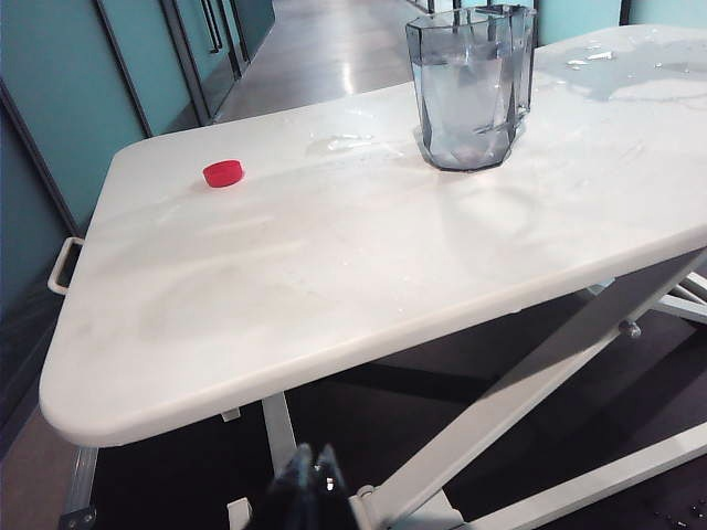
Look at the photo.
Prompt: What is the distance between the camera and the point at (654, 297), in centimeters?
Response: 43.2 cm

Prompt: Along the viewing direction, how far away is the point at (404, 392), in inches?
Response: 25.2 in

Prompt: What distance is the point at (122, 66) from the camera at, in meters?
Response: 2.619 m

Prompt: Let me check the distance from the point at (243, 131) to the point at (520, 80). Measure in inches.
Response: 13.1 in

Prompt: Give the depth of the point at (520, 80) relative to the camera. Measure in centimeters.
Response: 36.3 cm

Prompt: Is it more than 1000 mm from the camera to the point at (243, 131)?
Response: Nope

